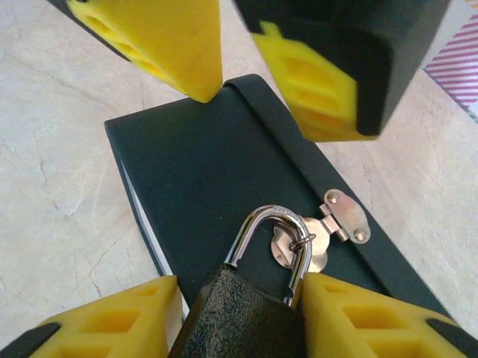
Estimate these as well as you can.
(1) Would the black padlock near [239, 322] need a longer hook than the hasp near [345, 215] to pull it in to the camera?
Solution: No
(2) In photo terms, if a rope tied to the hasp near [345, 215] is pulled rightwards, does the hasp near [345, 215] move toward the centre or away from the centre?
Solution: Away from the centre
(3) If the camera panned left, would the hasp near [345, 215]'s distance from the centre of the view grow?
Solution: Yes
